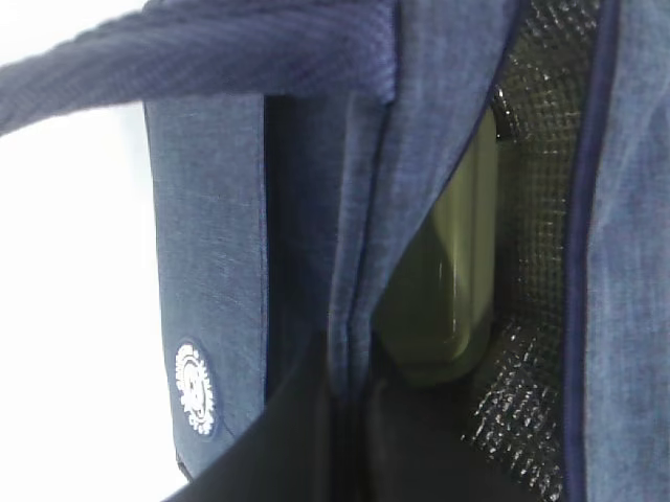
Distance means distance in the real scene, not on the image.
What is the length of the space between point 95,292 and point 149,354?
4.2cm

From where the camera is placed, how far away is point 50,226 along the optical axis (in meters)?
0.241

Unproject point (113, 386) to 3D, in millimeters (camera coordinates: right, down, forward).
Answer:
(-112, 77, 264)

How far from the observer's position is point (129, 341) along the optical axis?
263 mm

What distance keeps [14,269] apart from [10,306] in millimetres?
18

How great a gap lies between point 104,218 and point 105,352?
6.8 cm

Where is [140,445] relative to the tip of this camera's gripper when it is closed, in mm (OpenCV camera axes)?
(-105, 80, 153)

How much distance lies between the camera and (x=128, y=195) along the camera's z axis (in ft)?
0.824

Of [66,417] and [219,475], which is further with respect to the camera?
[66,417]

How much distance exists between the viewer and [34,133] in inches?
9.14

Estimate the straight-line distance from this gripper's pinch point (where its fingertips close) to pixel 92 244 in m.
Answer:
0.177

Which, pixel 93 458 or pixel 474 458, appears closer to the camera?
pixel 474 458

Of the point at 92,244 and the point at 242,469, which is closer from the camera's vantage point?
the point at 242,469

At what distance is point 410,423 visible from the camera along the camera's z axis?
79mm

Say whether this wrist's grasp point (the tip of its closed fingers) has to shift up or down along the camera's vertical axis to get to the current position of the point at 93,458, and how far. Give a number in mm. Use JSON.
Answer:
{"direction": "down", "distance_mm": 83}

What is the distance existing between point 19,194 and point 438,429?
227 mm

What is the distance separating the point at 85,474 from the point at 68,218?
0.434 ft

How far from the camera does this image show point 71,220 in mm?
244

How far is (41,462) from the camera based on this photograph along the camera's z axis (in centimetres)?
25.7

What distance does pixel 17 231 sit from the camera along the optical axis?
0.775 feet

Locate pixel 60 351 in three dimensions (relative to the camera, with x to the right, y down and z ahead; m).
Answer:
(-0.133, 0.057, 0.251)

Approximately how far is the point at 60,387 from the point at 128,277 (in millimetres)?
62

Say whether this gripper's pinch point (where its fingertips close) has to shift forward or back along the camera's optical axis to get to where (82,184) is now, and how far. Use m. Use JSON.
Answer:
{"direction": "forward", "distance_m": 0.122}

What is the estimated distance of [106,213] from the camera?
249 millimetres

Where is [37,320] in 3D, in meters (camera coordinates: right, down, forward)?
(-0.141, 0.041, 0.245)
